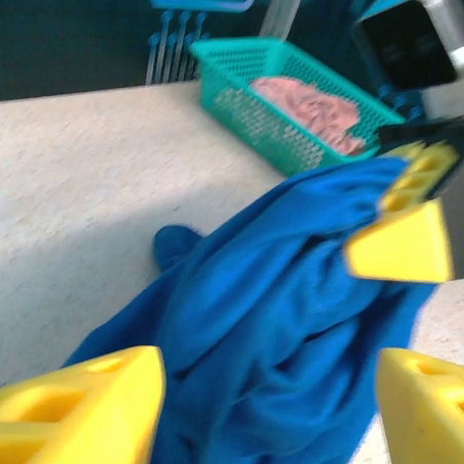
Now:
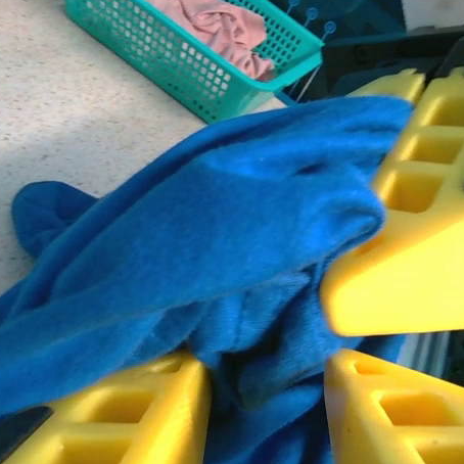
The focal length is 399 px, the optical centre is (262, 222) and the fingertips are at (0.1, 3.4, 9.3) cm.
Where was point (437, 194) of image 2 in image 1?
[407, 203]
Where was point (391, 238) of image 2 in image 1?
[381, 223]
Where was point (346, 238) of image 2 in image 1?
[359, 221]
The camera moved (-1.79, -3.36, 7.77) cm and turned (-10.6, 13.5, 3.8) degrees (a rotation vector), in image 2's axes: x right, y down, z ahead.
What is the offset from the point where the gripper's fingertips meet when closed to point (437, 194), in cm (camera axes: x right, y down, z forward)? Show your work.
In image 1: (407, 203)
Lens distortion: small
Without the rotation = (407, 203) rotated by (10.6, -13.5, -3.8) degrees = (306, 124)
Parallax in x = 306 − 437 = -131 px
Pixels from centre = 306 − 262 = 44 px
Depth = (focal length × move right − pixels from centre × move ahead) ÷ parallax = (399 × (-1.79) − 44 × 7.77) ÷ (-131) = (-714.21 − 341.88) ÷ (-131) = -1056.09 ÷ (-131) = 8.1 cm
Right of the camera = (x − centre x) × depth ÷ focal length = (437 − 262) × 8.1 ÷ 399 = 3.6 cm
Down from the camera = (y − centre y) × depth ÷ focal length = (194 − 222) × 8.1 ÷ 399 = -0.6 cm
From the fingertips = (right, down, depth) − fingertips = (3.6, -0.6, 8.1) − (0.1, 3.4, 9.3) = (3.5, -4.0, -1.2) cm
Between the fingers? no
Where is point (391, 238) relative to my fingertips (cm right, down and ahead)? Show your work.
In image 1: (381, 223)
Lens distortion: small
Without the rotation = (381, 223) rotated by (10.6, -13.5, -3.8) degrees = (282, 145)
Parallax in x = 282 − 391 = -109 px
Pixels from centre = 282 − 262 = 20 px
Depth = (focal length × move right − pixels from centre × move ahead) ÷ parallax = (399 × (-1.79) − 20 × 7.77) ÷ (-109) = (-714.21 − 155.4) ÷ (-109) = -869.61 ÷ (-109) = 8.0 cm
Right of the camera = (x − centre x) × depth ÷ focal length = (391 − 262) × 8.0 ÷ 399 = 2.6 cm
Down from the camera = (y − centre y) × depth ÷ focal length = (238 − 222) × 8.0 ÷ 399 = 0.3 cm
From the fingertips = (right, down, depth) − fingertips = (2.6, 0.3, 8.0) − (0.1, 3.4, 9.3) = (2.5, -3.1, -1.3) cm
Between the fingers? no
